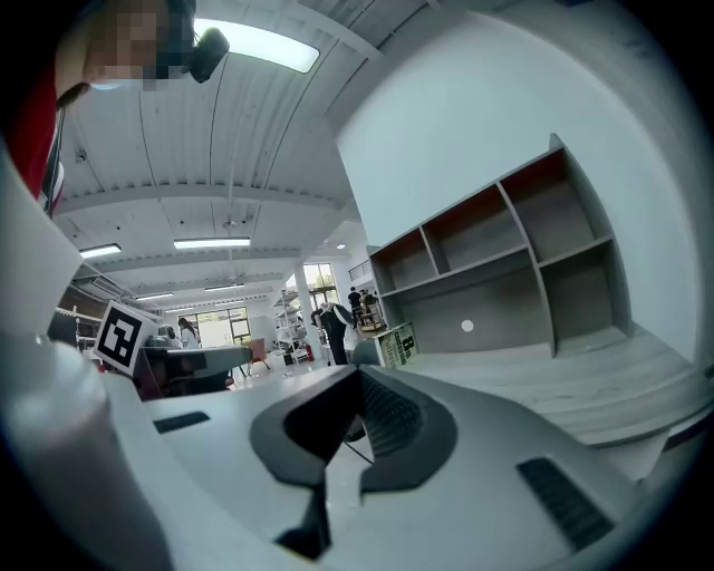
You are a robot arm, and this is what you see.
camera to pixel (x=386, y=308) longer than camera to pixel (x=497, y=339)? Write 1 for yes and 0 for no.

1

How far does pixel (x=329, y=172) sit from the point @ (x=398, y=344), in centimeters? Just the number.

227.8

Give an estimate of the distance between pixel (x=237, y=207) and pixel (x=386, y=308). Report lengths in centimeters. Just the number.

264.2

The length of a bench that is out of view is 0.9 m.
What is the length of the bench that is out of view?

0.9 m

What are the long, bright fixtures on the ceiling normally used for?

They are used to light up the room.

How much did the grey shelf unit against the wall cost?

Can't tell from the photo

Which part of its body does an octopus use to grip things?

An octopus grips things with the suckers on its arms.

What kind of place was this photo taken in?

It was taken in a large, bright indoor room that looks like a workshop or office.

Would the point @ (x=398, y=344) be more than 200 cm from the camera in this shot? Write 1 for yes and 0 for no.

0

